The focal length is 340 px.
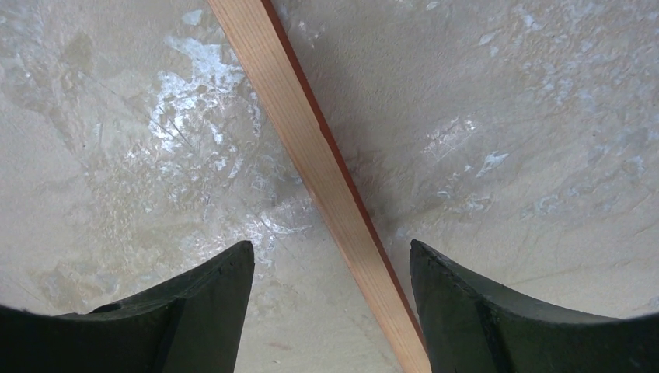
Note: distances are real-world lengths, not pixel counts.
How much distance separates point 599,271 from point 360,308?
0.130 meters

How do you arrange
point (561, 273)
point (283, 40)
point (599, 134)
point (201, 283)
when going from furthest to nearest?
point (561, 273) → point (599, 134) → point (283, 40) → point (201, 283)

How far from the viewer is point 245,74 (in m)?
0.136

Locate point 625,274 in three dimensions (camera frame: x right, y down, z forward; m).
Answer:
(0.155, 0.045, 0.178)

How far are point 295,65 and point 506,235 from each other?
12.9 centimetres

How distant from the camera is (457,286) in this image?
0.302ft

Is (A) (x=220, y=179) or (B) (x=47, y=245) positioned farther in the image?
(B) (x=47, y=245)

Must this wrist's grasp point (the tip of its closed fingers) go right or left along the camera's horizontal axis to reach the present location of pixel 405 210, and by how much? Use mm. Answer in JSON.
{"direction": "right", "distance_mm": 36}

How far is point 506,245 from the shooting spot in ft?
0.564

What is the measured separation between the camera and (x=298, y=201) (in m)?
0.163

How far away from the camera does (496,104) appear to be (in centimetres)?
13.9

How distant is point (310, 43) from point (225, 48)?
3.3 centimetres

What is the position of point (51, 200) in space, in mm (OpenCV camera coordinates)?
(-142, 5, 167)

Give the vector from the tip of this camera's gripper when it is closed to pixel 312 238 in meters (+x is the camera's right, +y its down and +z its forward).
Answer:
(-0.010, -0.002, 0.024)

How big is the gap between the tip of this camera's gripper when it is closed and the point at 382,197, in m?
0.036

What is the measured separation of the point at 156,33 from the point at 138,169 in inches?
2.44

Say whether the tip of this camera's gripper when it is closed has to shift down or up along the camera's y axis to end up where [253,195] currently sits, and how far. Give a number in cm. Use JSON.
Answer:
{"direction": "up", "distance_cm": 2.4}

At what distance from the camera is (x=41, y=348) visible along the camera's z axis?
45mm

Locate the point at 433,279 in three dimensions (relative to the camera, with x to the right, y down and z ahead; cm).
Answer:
(3.3, 3.0, 11.4)

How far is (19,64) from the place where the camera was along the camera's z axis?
137 millimetres

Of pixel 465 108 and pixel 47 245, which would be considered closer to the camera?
pixel 465 108

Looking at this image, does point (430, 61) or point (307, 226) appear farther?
point (307, 226)

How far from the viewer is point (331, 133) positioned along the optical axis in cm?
14.7

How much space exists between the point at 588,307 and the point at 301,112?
0.194 m

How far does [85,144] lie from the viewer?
152 mm

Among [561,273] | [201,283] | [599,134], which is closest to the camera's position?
[201,283]
